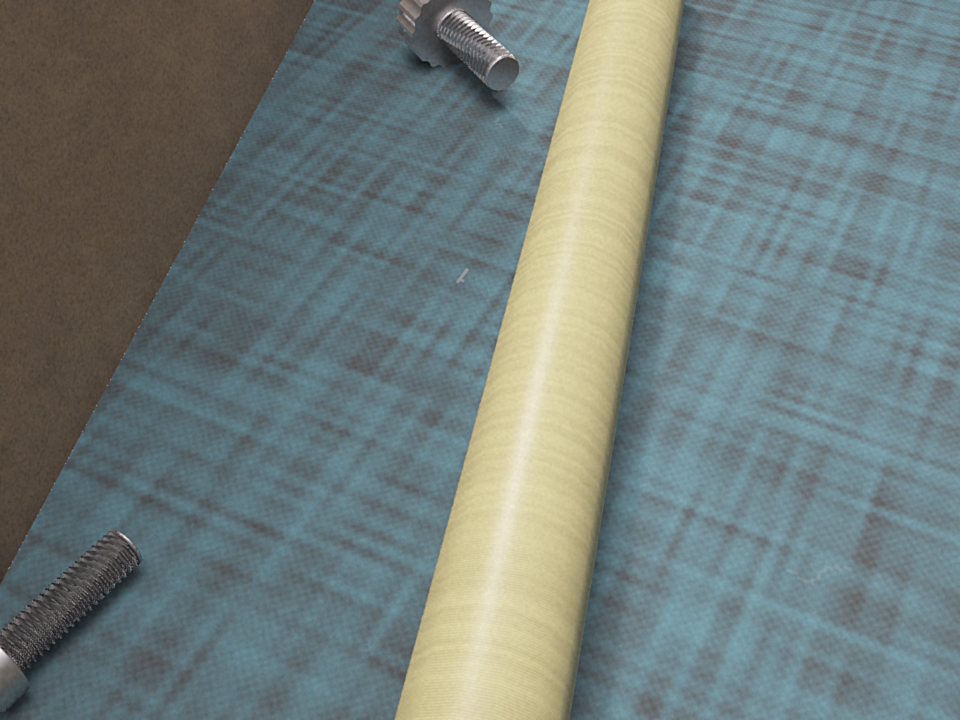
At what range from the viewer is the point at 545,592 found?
174 millimetres

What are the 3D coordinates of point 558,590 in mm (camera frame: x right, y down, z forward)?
(12, 34, 175)

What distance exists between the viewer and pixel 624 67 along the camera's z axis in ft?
0.883

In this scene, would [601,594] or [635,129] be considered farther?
[635,129]

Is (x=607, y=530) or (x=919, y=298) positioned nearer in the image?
(x=607, y=530)

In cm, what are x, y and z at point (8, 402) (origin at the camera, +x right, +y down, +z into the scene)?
(-7.9, 0.7, 19.7)

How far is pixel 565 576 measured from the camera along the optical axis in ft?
0.584

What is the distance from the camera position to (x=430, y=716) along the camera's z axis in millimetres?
160

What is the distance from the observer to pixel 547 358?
0.205m

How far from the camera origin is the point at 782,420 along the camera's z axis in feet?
0.751

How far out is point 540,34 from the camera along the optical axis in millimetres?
327

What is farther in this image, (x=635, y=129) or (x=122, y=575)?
(x=635, y=129)

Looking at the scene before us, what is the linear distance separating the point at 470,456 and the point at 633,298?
0.053 meters

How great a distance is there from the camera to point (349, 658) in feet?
0.632

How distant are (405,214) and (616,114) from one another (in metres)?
0.053

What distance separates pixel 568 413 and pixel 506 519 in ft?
0.082

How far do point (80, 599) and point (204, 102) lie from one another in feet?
0.402
